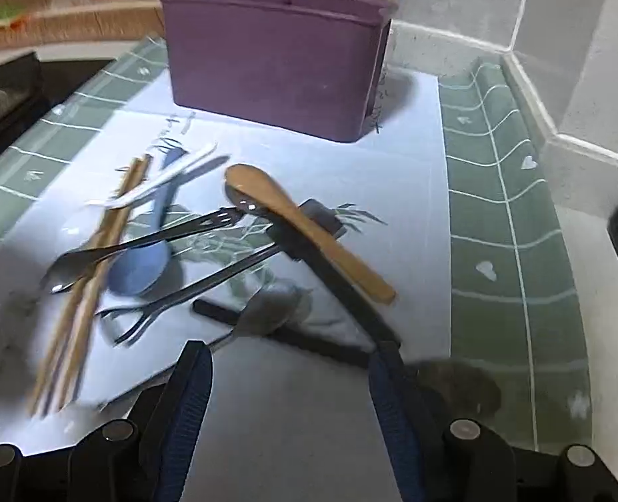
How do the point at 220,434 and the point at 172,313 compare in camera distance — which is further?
the point at 172,313

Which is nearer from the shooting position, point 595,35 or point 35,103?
point 595,35

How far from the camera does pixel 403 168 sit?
0.311 m

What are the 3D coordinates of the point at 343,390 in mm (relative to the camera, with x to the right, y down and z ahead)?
(17, 67, 189)

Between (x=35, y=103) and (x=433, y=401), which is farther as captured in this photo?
(x=35, y=103)

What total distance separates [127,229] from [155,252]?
3.7 cm

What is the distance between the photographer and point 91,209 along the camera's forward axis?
0.847 feet

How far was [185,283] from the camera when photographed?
8.86 inches

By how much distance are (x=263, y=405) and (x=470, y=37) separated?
44.5 cm

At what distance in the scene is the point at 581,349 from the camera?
189 mm

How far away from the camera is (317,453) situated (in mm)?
167

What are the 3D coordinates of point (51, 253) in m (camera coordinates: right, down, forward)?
(-0.167, 0.002, 0.229)

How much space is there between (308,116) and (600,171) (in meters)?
0.248

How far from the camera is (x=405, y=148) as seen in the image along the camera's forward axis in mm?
332

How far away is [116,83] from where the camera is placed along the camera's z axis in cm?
38.0

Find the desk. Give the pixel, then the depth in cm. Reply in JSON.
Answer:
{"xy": [499, 221], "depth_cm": 27.7}

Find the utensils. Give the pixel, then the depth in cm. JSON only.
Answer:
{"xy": [141, 270], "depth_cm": 22.2}

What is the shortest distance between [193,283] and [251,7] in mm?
202

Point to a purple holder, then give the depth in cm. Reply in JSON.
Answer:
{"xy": [273, 75], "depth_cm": 30.0}

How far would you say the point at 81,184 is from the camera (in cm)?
27.5
